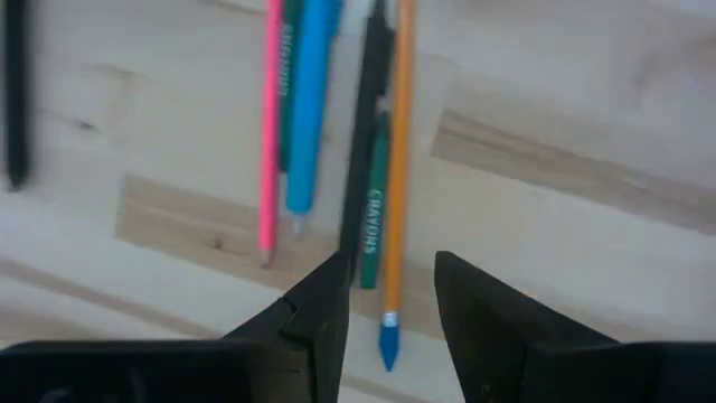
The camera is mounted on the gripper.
Which way, right or left, should the view swing so the shot moves off the pink pencil @ column 270, row 119 and onto the orange pencil @ column 396, row 168? Right
If this photo were rotated 90 degrees clockwise, would the pink pencil @ column 270, row 119 be below or above the orange pencil @ column 396, row 168? Above
